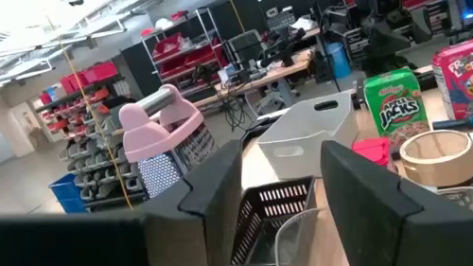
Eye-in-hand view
The left/right gap between the gripper fingers and the tan lid measures 0.153 m to the right.
Measured along the approach axis, the fingertips are short of the tan lid by 0.121 m.
As shown by the wrist cam, the gripper reaches the tan lid in aim by moving down.
